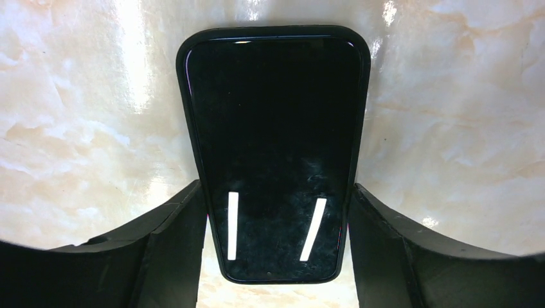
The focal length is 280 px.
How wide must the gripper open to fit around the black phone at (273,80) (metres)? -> 0.076 m
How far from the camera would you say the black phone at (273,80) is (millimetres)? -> 111 mm
